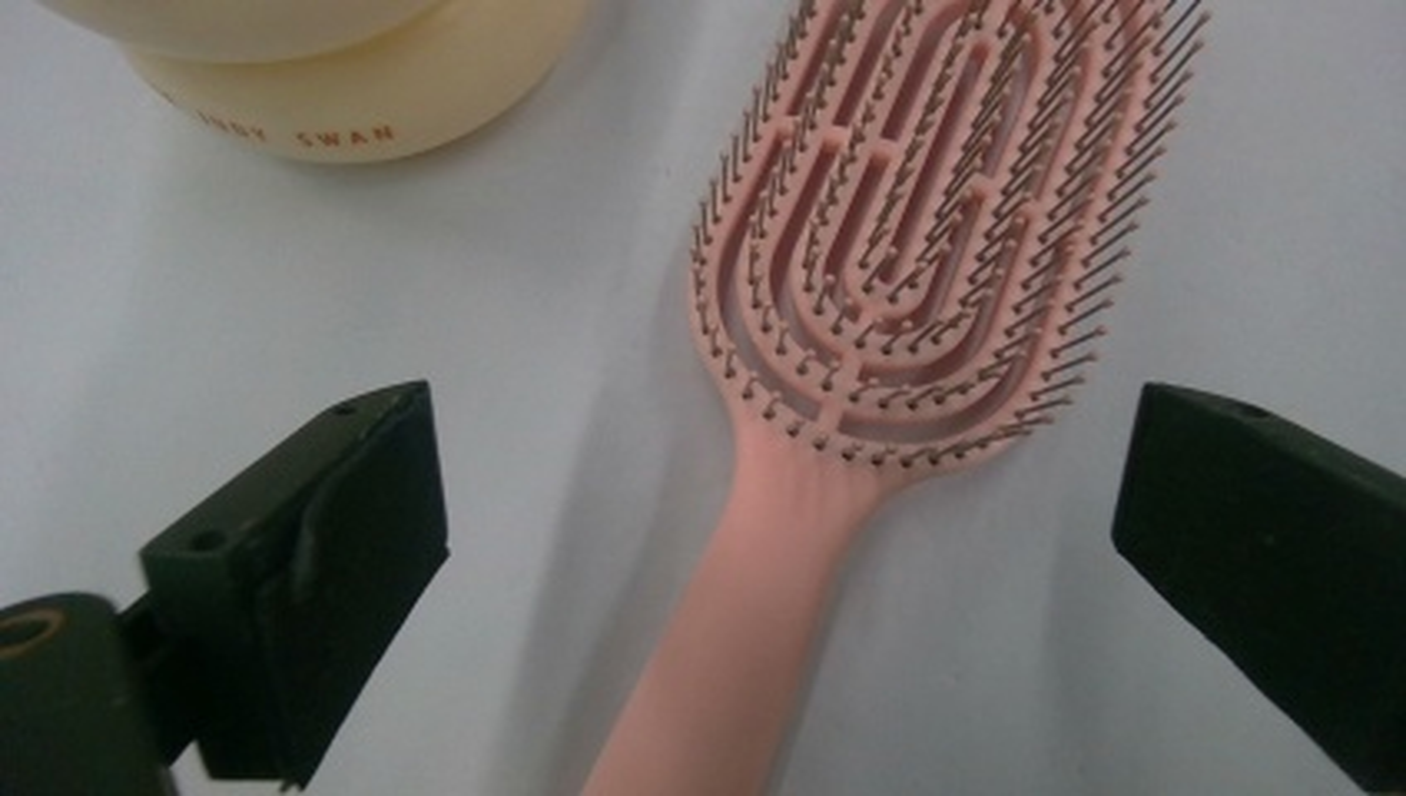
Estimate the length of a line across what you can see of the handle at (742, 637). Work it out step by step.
Real span ≈ 2.3 cm
Opposite edges: (678, 610), (806, 664)
Apparent span = √((806 - 678)² + (664 - 610)²) = 139 px
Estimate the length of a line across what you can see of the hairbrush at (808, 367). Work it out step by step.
Real span ≈ 6.3 cm
Opposite edges: (693, 328), (1019, 440)
Apparent span = √((1019 - 693)² + (440 - 328)²) = 345 px
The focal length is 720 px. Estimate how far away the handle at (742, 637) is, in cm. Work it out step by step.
Distance = focal length × real span / apparent span = 720 × 2.3 / 139 = 11.9 cm
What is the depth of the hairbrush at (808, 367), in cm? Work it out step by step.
Distance = focal length × real span / apparent span = 720 × 6.3 / 345 = 13.1 cm
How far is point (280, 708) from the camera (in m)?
0.062
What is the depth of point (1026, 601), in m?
0.133
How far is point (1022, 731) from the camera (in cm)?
12.9
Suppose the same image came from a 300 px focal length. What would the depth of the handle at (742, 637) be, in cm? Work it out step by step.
Distance = focal length × real span / apparent span = 300 × 2.3 / 139 = 5.0 cm
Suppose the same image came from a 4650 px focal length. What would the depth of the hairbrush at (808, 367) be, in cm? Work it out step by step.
Distance = focal length × real span / apparent span = 4650 × 6.3 / 345 = 84.9 cm
